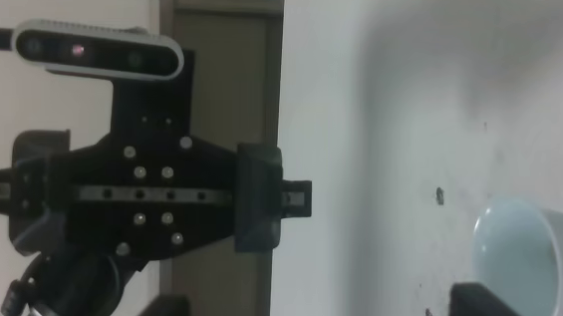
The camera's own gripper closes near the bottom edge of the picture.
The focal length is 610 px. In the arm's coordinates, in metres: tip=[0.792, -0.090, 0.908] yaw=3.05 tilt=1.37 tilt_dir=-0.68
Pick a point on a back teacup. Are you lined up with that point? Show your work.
Back teacup: at (535, 261)
Spot straight below the gripper: right of the picture
Error right in the picture ~ -0.105 m
Error up in the picture ~ 0.012 m
Picture right, in the arm's axes = (cos(yaw), sin(yaw)) = (cos(3.05), sin(3.05)) = (-0.996, 0.091)
Picture up, in the arm's axes = (-sin(yaw), cos(yaw)) = (-0.091, -0.996)
Move = error right * picture right + error up * picture up = -0.105 * (-0.996, 0.091) + 0.012 * (-0.091, -0.996) = (0.103, -0.022) m
Goal = tip + move = (0.792, -0.090) + (0.103, -0.022) = (0.895, -0.112) m
Length of the move = sqrt(0.103**2 + (-0.022)**2) = 0.105 m
Lined up (within 0.02 m)? 0.105 >= 0.02, so no
